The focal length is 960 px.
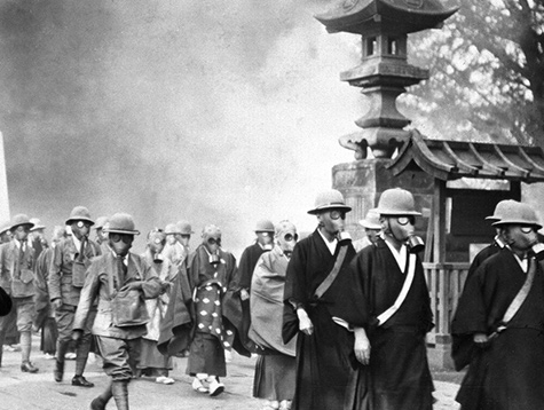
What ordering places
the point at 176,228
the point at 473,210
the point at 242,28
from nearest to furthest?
the point at 473,210 → the point at 176,228 → the point at 242,28

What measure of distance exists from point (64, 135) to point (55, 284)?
14.6 m

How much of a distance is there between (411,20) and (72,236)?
19.7ft

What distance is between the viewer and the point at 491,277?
6348 millimetres

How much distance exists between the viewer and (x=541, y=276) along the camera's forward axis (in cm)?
641

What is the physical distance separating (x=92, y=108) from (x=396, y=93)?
12657 mm

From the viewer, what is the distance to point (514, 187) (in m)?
12.0

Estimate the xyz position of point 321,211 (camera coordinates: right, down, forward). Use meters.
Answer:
(0.37, 0.05, 7.34)

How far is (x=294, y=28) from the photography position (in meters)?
22.9

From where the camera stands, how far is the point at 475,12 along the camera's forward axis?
20.1 m

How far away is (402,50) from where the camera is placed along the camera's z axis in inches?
568

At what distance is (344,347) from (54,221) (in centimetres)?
1853

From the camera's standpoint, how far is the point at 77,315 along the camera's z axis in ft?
25.2

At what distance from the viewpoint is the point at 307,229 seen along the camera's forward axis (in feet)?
72.2

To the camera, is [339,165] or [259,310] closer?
[259,310]

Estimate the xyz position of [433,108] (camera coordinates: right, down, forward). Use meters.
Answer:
(3.61, -2.16, 21.72)

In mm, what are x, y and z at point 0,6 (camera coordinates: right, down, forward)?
(-6031, -4412, 21497)

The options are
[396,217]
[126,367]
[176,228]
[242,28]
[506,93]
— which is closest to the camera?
[396,217]

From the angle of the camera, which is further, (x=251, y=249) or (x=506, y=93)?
(x=506, y=93)

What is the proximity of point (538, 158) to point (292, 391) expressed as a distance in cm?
533

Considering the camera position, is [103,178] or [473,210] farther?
[103,178]

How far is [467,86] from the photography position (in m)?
21.1

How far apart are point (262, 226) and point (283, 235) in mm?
1366
